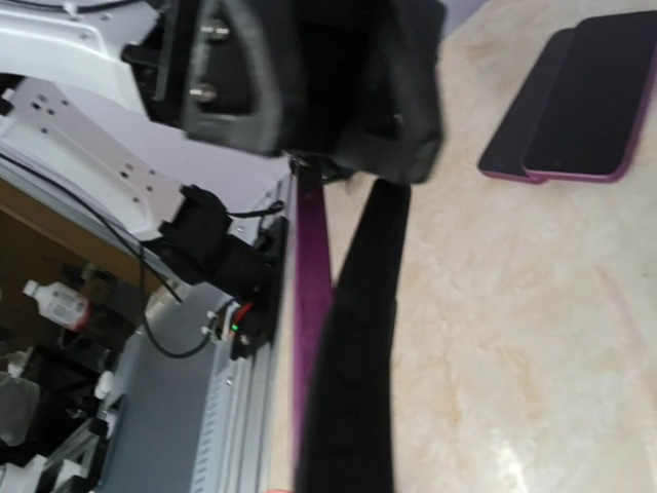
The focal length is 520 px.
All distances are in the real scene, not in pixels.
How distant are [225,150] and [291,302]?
13.05 inches

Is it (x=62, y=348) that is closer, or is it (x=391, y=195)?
(x=391, y=195)

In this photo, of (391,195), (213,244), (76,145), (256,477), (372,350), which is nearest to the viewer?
(372,350)

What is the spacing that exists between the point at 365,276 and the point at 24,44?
0.333m

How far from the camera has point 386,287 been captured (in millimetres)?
91

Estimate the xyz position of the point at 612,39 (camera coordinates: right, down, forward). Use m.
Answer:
(0.206, -0.147, 0.330)

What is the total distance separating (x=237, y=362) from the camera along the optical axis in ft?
1.848

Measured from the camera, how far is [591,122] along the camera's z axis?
0.310 metres

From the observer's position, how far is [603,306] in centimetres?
25.4

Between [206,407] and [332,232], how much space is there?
0.238 m

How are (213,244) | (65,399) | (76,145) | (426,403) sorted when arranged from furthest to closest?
(65,399), (213,244), (76,145), (426,403)

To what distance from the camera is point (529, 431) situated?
0.249 meters

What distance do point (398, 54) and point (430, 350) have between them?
0.236 m

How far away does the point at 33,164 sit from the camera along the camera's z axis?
2.516 ft

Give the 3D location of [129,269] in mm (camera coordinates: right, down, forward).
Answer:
(-677, 80, 1768)

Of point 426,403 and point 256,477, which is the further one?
point 256,477

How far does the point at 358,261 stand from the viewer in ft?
0.314

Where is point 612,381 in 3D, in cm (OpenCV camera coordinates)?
(13.8, 6.5, 22.7)

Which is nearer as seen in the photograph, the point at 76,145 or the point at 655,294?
the point at 655,294

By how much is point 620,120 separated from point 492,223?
4.38 inches

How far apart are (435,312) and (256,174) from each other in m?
0.509

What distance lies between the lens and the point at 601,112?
30.8 centimetres

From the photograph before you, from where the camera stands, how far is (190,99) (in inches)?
6.47
